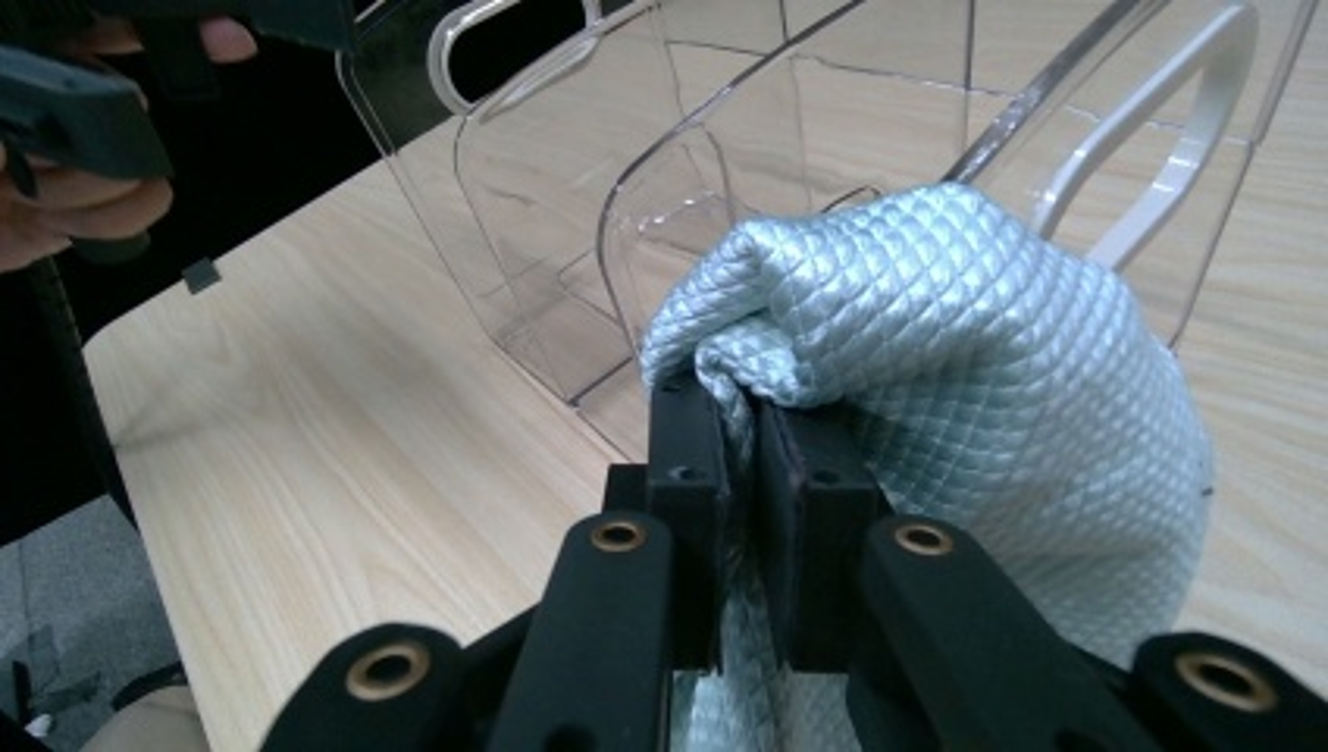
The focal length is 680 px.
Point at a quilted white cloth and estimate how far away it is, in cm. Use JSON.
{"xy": [897, 305], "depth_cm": 7.9}
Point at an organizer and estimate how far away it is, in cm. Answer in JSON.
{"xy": [872, 83], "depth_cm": 42.1}
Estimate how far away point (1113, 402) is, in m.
0.084
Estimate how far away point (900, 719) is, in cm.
6.4
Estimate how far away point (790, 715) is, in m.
0.086
